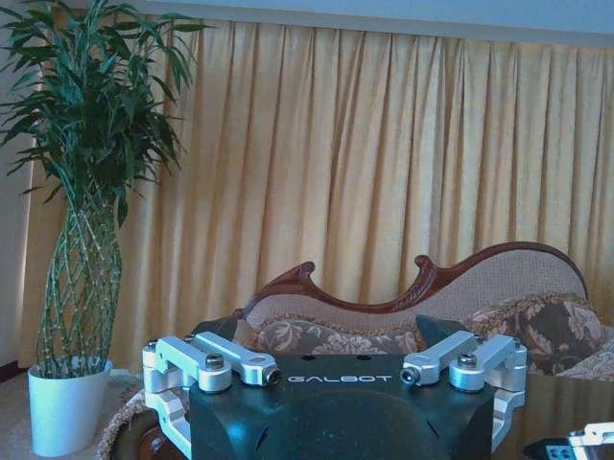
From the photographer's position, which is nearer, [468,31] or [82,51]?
[82,51]

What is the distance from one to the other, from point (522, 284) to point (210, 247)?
1754 mm

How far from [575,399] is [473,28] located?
238.8 cm

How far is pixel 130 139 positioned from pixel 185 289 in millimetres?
1040

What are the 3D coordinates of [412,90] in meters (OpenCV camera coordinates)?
(0.656, -0.914, 2.389)

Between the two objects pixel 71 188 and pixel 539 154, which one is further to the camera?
pixel 539 154

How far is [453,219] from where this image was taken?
2405mm

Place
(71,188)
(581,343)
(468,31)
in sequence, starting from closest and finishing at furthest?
1. (581,343)
2. (71,188)
3. (468,31)

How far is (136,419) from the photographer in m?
0.885

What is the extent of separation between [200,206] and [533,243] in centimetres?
188.4

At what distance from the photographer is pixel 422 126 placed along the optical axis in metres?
2.381

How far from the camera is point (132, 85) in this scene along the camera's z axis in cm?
180.5

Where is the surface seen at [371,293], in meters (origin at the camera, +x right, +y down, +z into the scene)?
(0.399, 0.374, 2.391)

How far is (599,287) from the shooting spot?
2382 millimetres

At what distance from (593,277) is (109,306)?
2819 millimetres

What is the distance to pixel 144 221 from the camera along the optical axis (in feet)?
7.815

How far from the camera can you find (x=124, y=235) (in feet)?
7.808

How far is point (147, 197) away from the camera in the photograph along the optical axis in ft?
7.806

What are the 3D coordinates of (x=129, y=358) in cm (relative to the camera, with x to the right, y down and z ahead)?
(-113.1, 78.9, 238.4)

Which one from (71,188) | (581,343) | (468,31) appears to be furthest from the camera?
(468,31)

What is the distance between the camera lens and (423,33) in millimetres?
2367

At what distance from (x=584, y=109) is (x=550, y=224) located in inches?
30.53
